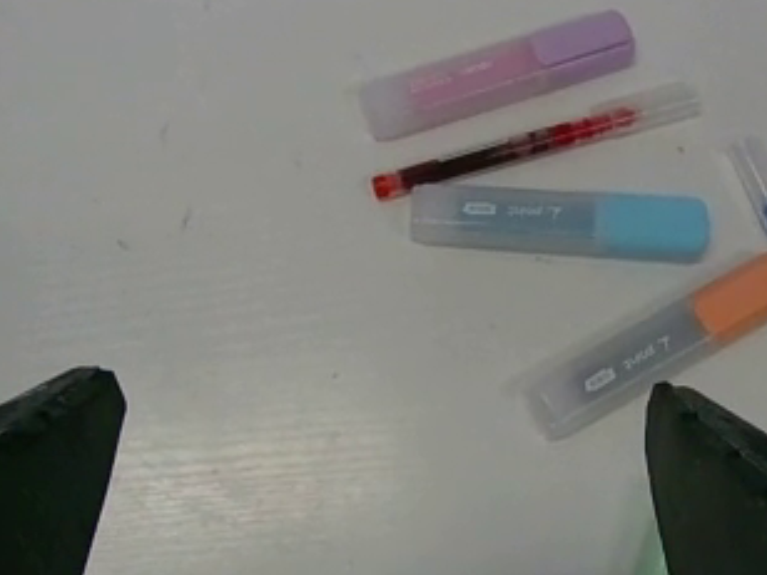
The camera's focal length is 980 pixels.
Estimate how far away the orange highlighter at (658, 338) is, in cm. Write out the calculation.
Physical size ≈ 2.6 cm
Edge pixels: (643, 311), (676, 369)
Apparent size = √((676 − 643)² + (369 − 311)²) = 67 px
Distance = focal length × physical size ÷ apparent size = 980 × 2.6 ÷ 67 = 38.0 cm
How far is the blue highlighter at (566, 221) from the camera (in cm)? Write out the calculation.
Physical size ≈ 11.7 cm
Edge pixels: (411, 212), (709, 231)
Apparent size = √((709 − 411)² + (231 − 212)²) = 299 px
Distance = focal length × physical size ÷ apparent size = 980 × 11.7 ÷ 299 = 38.3 cm
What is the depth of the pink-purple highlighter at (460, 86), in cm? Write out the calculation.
Physical size ≈ 11.5 cm
Edge pixels: (364, 116), (631, 35)
Apparent size = √((631 − 364)² + (116 − 35)²) = 279 px
Distance = focal length × physical size ÷ apparent size = 980 × 11.5 ÷ 279 = 40.4 cm
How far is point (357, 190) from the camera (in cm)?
39.6
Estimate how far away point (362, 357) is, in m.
0.38
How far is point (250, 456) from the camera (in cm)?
36.7
